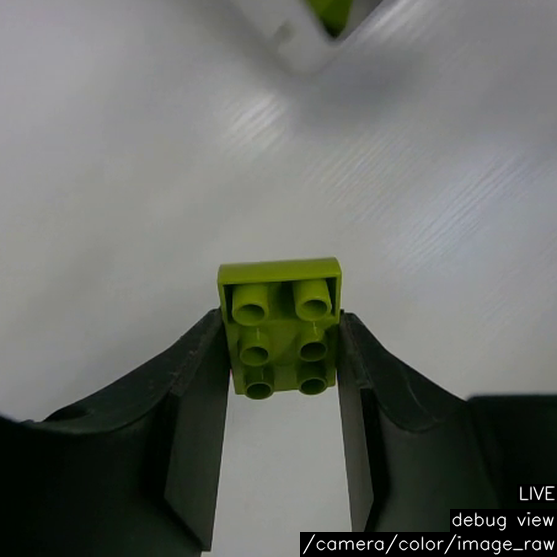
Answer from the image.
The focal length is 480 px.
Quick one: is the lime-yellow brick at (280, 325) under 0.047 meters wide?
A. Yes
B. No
A
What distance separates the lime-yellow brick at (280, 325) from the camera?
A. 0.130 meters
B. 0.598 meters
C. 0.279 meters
A
